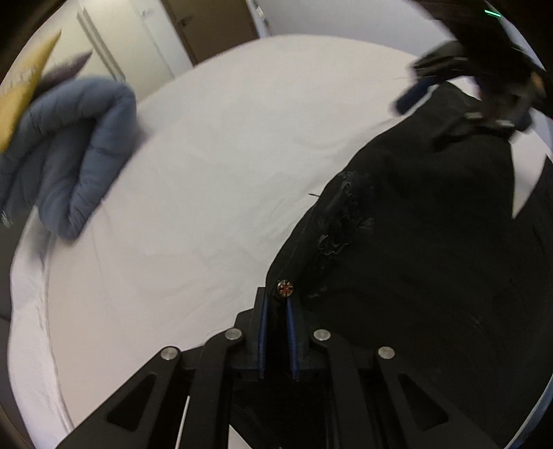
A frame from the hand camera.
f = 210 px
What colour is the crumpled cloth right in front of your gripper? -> Black, or very dark.
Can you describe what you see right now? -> A dark, crumpled cloth lies on a pale surface in front of my gripper, with a blurry black device at the upper right and a puffy blue-grey fabric item and something yellow at the left.
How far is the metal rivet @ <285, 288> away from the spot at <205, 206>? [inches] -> Approximately 9.5 inches
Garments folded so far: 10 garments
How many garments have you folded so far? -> 10 garments
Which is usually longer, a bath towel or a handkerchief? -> A bath towel.
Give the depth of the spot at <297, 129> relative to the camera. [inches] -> Approximately 13.7 inches
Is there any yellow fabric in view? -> Yes, at the left edge.
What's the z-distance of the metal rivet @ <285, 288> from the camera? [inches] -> Approximately 4.8 inches
